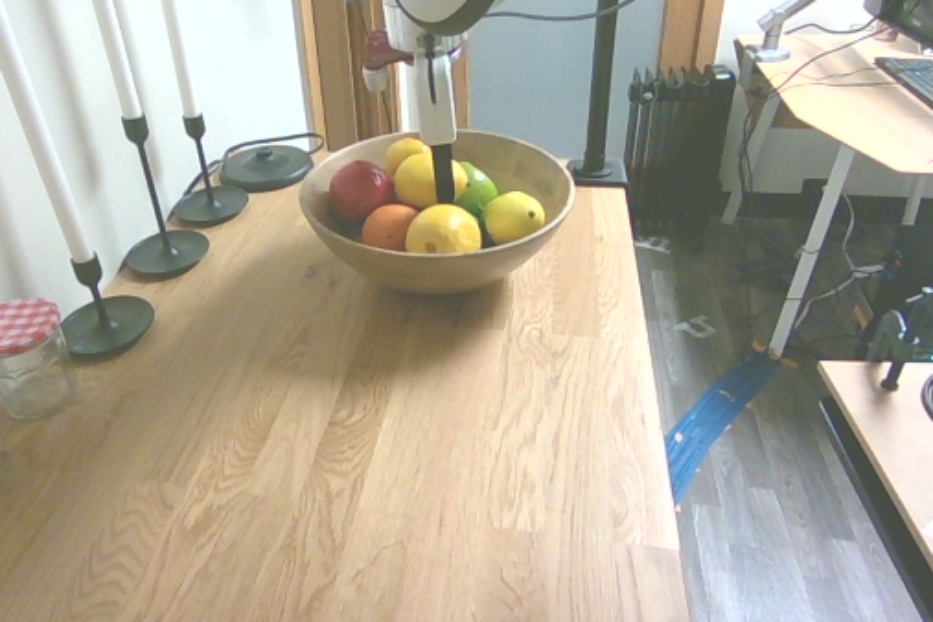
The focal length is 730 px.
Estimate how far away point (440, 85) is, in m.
0.698
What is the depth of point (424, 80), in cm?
69.9
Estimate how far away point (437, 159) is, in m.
0.784
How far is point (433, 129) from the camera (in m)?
0.717
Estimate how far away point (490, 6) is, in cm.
58.0
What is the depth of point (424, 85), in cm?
69.9
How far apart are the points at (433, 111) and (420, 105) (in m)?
0.014
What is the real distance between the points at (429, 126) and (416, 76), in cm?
5.0
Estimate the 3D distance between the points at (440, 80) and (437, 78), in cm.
0.4
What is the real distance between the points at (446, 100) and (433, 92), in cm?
1.7
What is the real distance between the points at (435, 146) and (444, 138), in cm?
4.9
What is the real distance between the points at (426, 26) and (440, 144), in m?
0.180
